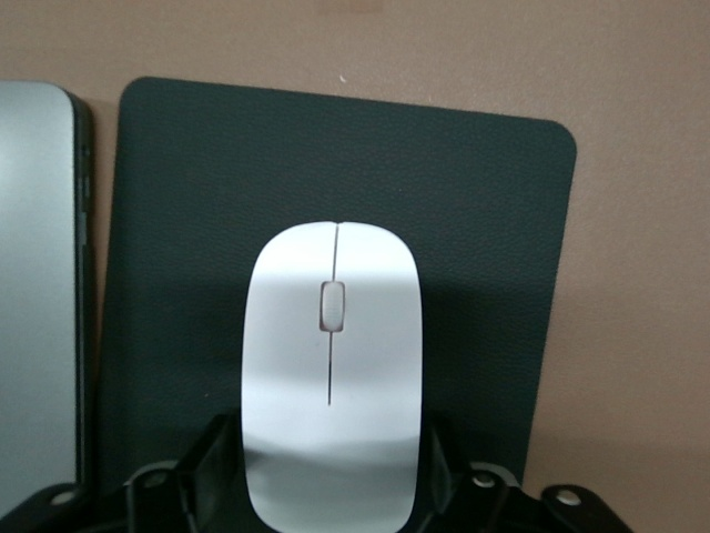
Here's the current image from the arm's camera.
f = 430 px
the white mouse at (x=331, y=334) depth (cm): 13.4
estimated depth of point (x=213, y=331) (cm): 15.8
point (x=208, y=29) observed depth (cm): 15.2
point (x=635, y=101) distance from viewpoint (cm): 14.9
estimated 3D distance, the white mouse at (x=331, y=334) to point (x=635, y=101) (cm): 13.2
